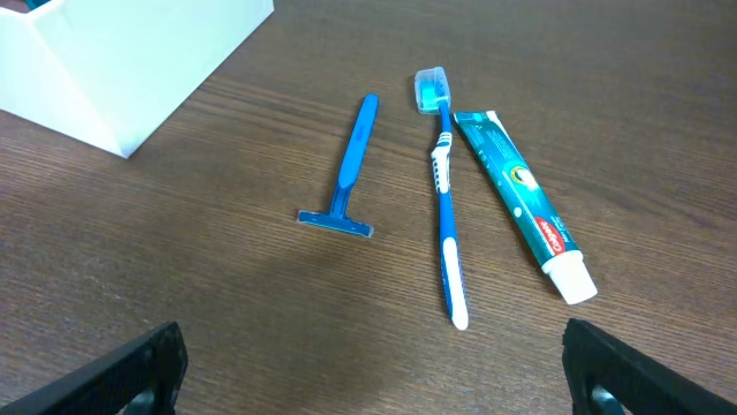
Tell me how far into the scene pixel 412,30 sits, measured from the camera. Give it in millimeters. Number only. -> 333
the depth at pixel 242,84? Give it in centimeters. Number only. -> 27.8
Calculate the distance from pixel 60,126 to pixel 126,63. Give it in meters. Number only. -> 0.075
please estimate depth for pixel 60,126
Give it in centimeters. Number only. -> 23.2
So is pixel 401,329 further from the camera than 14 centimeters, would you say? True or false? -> true
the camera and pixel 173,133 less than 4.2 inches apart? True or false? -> false
